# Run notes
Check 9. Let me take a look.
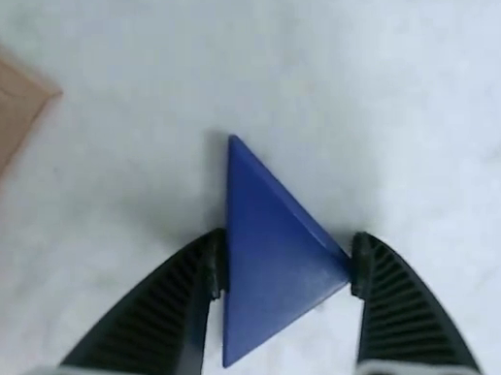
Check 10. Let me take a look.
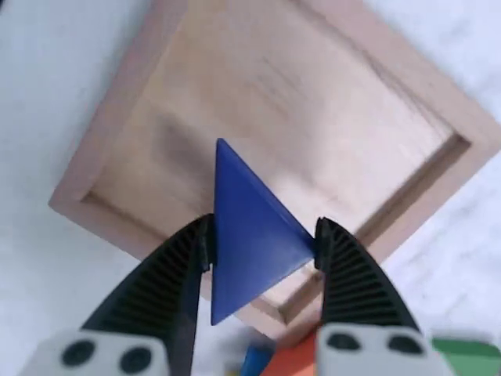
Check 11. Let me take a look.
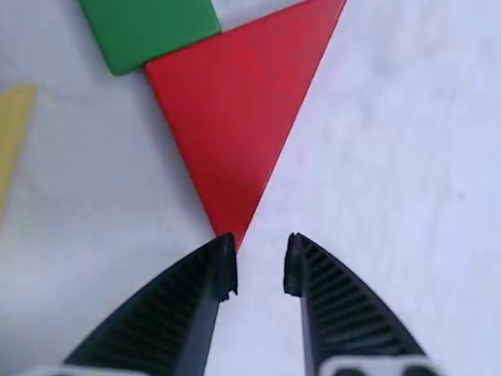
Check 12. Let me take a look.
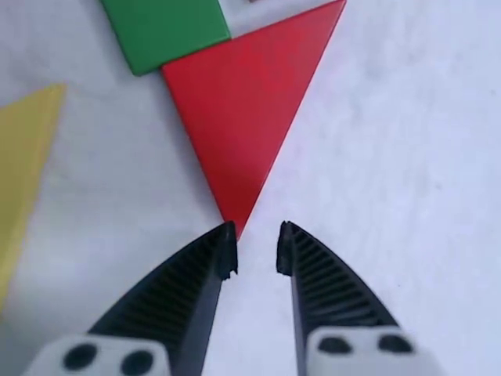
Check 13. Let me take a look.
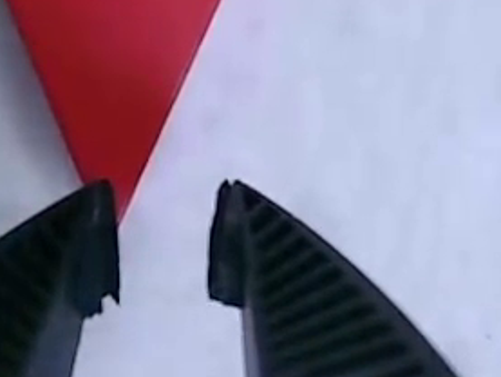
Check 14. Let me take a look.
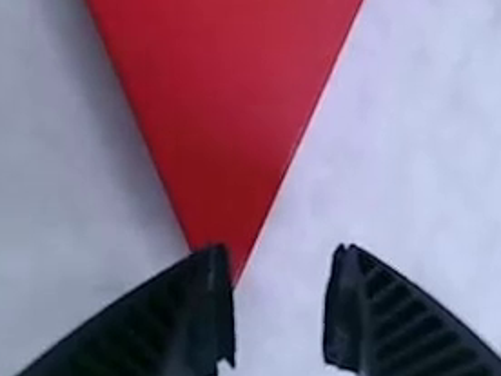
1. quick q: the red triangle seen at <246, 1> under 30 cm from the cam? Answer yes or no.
yes
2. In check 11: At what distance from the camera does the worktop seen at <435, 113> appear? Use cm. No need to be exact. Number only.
14
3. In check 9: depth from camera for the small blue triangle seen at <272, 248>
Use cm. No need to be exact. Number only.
11
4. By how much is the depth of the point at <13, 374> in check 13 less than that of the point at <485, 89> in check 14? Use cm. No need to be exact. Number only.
4
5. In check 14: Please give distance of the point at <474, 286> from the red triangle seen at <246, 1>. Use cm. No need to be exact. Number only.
6
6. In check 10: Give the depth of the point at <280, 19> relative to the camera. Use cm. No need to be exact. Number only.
12
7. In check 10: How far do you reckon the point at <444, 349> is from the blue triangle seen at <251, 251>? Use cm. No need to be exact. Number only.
11
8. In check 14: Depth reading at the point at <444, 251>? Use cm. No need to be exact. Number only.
14
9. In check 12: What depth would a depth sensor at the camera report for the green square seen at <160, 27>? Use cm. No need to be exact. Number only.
11
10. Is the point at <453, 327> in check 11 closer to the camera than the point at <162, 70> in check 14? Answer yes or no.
no
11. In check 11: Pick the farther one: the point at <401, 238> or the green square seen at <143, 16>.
point at <401, 238>
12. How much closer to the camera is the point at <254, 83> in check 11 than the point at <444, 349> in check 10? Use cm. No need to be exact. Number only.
4
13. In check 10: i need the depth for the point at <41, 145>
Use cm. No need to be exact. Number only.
14
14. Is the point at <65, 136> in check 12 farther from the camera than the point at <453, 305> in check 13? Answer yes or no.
no
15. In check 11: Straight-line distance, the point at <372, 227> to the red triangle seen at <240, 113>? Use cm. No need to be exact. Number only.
6
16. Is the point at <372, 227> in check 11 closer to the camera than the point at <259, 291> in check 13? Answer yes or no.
no
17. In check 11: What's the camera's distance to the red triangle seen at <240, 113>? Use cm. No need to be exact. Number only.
13
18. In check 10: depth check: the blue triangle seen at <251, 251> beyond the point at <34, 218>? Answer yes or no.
no
